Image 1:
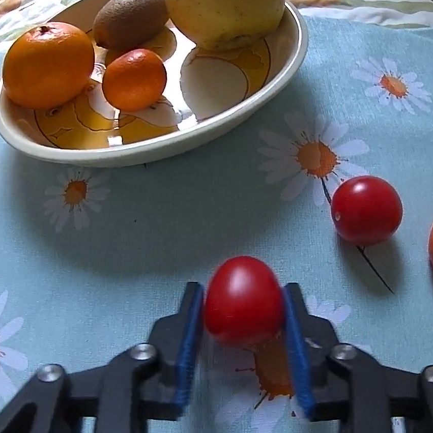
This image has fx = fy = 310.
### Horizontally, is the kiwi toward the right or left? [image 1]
Left

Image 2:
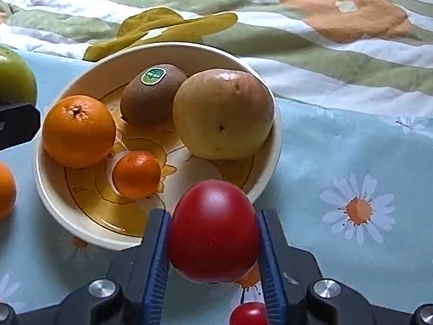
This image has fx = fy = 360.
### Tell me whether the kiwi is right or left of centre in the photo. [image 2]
Left

